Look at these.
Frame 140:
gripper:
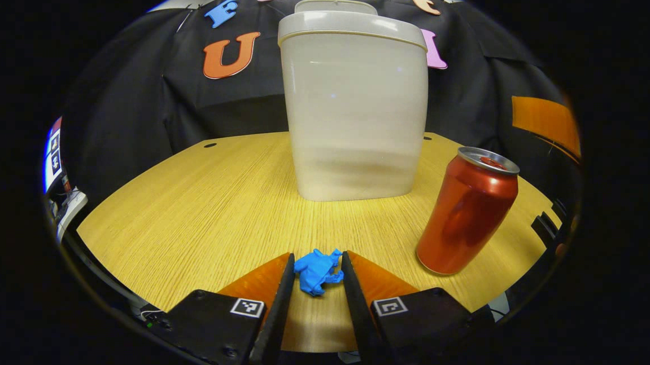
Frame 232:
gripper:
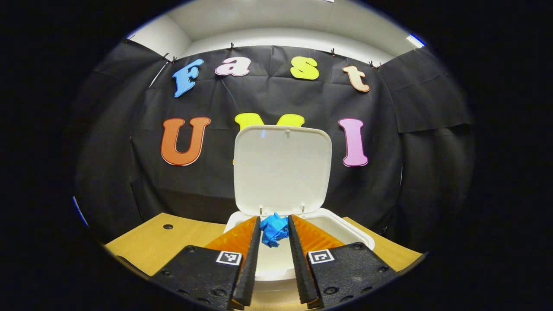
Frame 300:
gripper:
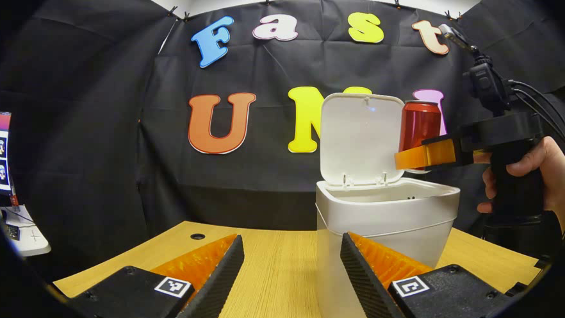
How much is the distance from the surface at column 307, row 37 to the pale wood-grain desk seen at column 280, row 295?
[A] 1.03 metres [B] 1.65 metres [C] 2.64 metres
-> A
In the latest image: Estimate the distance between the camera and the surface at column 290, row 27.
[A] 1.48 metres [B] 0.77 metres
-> B
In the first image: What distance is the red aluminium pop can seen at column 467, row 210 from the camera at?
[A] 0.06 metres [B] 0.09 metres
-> B
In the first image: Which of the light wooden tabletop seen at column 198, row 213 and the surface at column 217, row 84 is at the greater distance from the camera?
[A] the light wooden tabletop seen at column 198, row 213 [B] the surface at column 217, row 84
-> B
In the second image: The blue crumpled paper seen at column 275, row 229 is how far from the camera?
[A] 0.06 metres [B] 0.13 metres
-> B
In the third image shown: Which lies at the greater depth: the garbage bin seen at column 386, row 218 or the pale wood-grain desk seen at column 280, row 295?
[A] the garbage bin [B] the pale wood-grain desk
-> B
